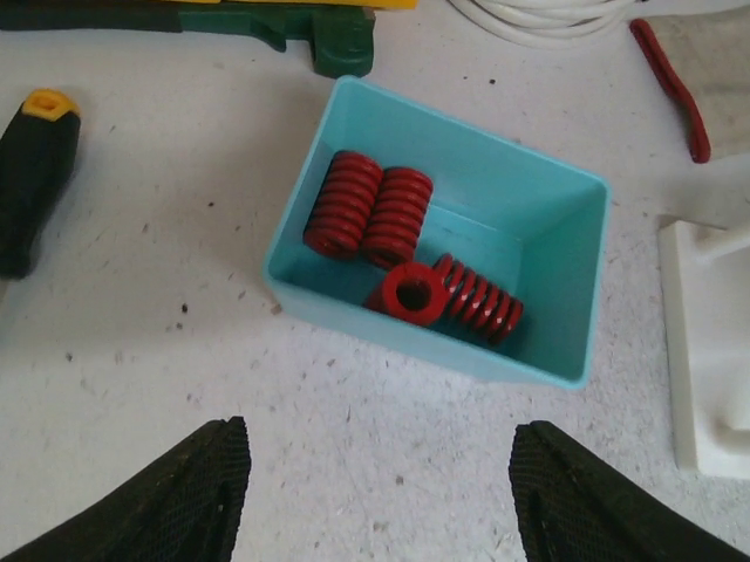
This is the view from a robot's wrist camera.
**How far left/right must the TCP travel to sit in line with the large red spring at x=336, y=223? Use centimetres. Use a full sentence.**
Seen from the wrist camera, the large red spring at x=336, y=223 is offset from the fingertips by 2.5 cm to the left.

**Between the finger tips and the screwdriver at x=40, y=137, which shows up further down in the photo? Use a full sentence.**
The finger tips are further down in the photo.

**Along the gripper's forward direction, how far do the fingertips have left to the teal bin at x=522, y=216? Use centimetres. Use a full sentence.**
The approach-axis offset between the TCP and the teal bin at x=522, y=216 is 18.2 cm.

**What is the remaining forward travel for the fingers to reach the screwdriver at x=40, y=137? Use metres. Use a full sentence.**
Projected onto the approach axis, the distance from the fingertips to the screwdriver at x=40, y=137 comes to 0.151 m.

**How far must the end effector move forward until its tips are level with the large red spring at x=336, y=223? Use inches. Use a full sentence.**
Projected onto the approach axis, the distance from the fingertips to the large red spring at x=336, y=223 comes to 5.8 in.

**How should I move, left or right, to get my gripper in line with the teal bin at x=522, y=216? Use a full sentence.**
The teal bin at x=522, y=216 lies to the gripper's right.

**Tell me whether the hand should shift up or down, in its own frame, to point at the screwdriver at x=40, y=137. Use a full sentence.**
For pointing at the screwdriver at x=40, y=137, the required vertical shift in the end effector's frame is up.

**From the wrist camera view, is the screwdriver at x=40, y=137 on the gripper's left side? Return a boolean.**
true

